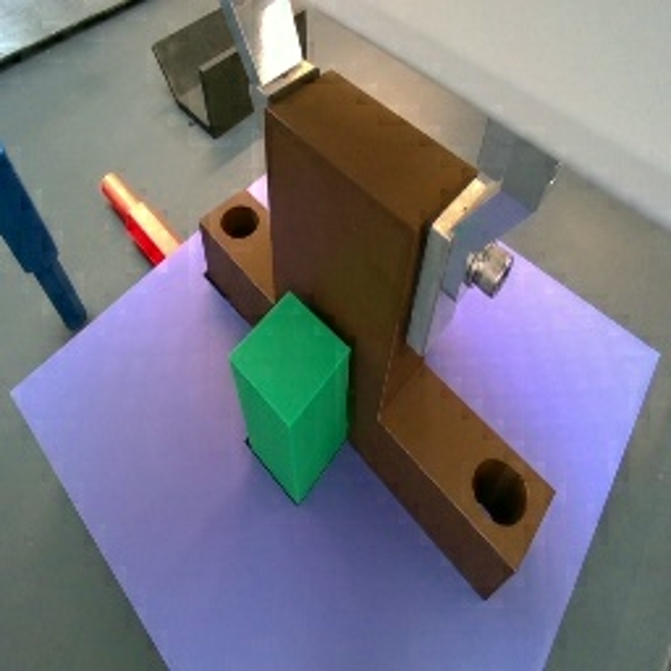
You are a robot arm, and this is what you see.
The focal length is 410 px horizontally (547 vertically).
Could you estimate how far the green block near <289, 381> is from the camera? No need to be exact. Use a full sentence.
The green block near <289, 381> lies at roughly 14 centimetres from the camera.

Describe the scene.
Metal gripper jaws are on either side of a brown part with holes in its two ends, above a purple sheet. A green block stands right next to the part. Around the sheet on the gray surface are a blue object, a red object and a dark U-shaped piece.

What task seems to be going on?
Gripping a brown part

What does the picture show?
A gripper's metal jaws are around a brown part with two holes, beside a green block on a purple sheet.

